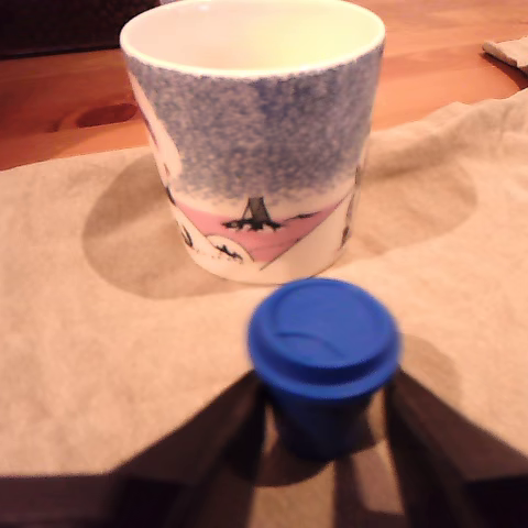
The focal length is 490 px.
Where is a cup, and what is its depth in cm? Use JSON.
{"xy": [256, 142], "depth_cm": 13.9}
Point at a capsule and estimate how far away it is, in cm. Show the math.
Pixel: (323, 349)
Edge pixels: (268, 388), (400, 335)
Size in the image = √((400 − 268)² + (388 − 335)²) = 142 px
True size ≈ 3.1 cm
Depth = focal length × true size / size in the image = 490 × 3.1 / 142 = 10.7 cm
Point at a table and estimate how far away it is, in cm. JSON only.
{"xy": [67, 111], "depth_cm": 29.7}
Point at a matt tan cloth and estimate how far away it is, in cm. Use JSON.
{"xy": [519, 275], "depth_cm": 18.4}
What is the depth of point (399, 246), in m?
0.20
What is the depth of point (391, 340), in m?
0.11
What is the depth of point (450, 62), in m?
0.37
